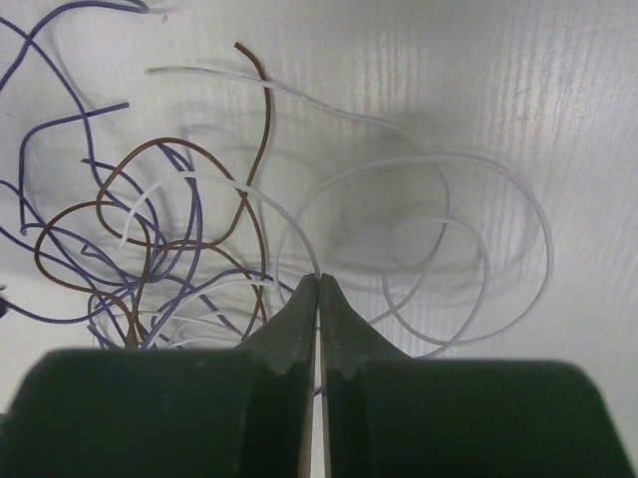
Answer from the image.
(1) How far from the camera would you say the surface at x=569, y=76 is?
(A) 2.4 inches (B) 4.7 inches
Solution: (B) 4.7 inches
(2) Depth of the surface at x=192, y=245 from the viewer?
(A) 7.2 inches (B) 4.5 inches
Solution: (A) 7.2 inches
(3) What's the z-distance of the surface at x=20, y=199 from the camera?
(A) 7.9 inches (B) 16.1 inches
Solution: (A) 7.9 inches
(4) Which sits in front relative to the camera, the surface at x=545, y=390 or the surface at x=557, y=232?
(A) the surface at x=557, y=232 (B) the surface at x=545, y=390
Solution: (B) the surface at x=545, y=390
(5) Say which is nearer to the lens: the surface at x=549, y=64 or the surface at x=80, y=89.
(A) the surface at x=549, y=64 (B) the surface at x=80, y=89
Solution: (A) the surface at x=549, y=64
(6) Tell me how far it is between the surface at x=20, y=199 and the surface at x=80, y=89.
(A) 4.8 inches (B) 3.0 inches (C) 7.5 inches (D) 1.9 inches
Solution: (B) 3.0 inches
